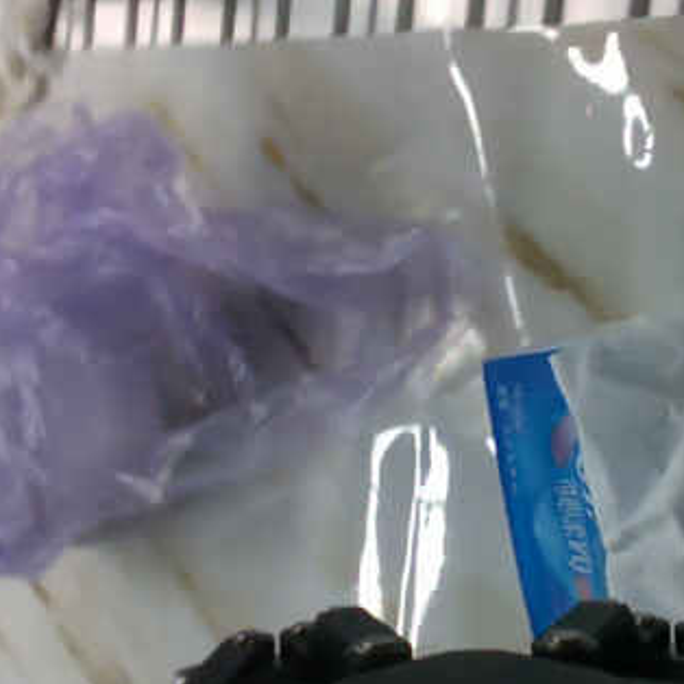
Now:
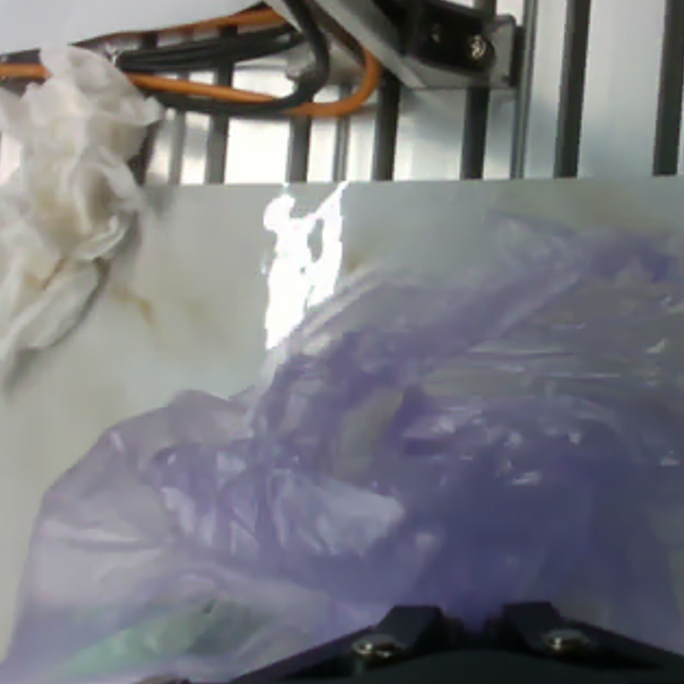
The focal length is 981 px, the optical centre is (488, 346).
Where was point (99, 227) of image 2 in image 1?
[17, 84]
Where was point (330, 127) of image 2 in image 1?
[150, 0]
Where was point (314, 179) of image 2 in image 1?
[140, 42]
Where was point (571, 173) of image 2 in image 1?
[285, 32]
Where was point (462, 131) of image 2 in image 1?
[223, 0]
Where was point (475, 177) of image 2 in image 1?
[228, 37]
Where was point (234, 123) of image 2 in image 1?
[98, 0]
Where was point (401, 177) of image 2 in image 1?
[187, 39]
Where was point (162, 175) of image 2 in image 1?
[62, 42]
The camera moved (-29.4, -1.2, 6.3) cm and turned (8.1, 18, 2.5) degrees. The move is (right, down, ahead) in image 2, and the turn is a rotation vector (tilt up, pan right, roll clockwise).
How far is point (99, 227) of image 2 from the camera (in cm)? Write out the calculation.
In image 1: (17, 84)
Lens distortion: small
With the camera's turn undone = (17, 84) rotated by (-8.1, -18, -2.5) degrees = (-435, 217)
Shift in x = -435 - 99 = -534 px
Pixels from centre = -435 - 488 = -923 px
Depth = (focal length × move right - pixels from centre × move ahead) / shift = (981 × (-29.4) - (-923) × 6.3) / (-534) = (-28841.4 - (-5814.9)) / (-534) = -23026.5 / (-534) = 43.1 cm
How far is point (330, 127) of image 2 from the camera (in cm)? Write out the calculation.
In image 1: (150, 0)
Lens distortion: small
With the camera's turn undone = (150, 0) rotated by (-8.1, -18, -2.5) degrees = (-242, 127)
Shift in x = -242 - 330 = -572 px
Pixels from centre = -242 - 488 = -730 px
Depth = (focal length × move right - pixels from centre × move ahead) / shift = (981 × (-29.4) - (-730) × 6.3) / (-572) = (-28841.4 - (-4599)) / (-572) = -24242.4 / (-572) = 42.4 cm
